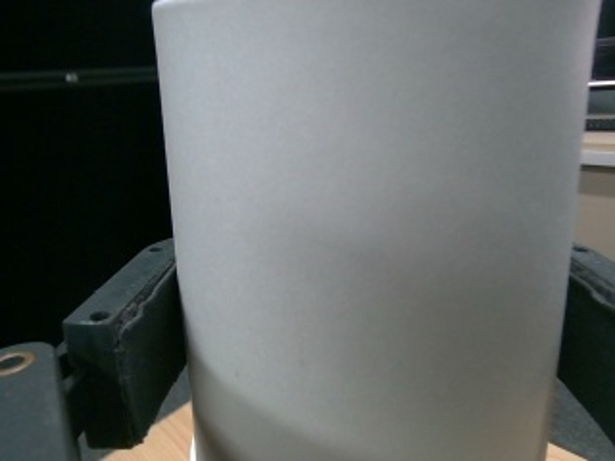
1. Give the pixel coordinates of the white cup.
(x=371, y=231)
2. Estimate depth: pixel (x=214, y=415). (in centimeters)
around 7.4 centimeters
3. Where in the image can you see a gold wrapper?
No gold wrapper in view, so I can't say.
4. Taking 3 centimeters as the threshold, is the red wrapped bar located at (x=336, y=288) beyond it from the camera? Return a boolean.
I'd need a view that shows the red wrapped bar, and this one doesn't.
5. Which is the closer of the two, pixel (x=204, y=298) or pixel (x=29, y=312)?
pixel (x=204, y=298)
